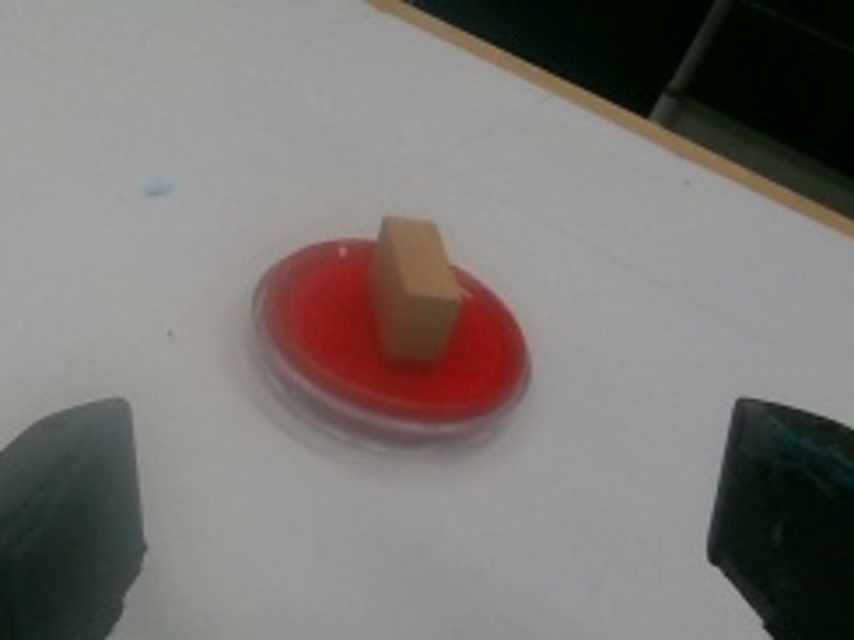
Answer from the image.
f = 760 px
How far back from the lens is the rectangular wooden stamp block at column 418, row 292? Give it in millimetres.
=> 183
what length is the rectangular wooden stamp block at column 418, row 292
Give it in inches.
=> 1.6
